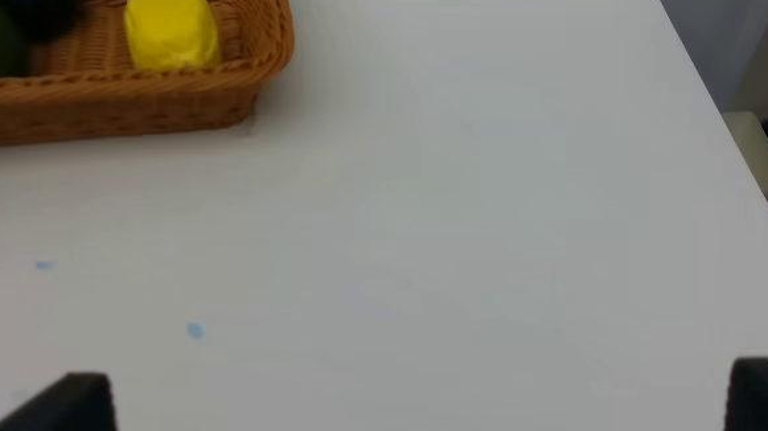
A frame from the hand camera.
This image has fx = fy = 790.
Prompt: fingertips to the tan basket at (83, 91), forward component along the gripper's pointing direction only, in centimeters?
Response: approx. 35.8 centimeters

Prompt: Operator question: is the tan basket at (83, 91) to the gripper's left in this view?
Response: yes

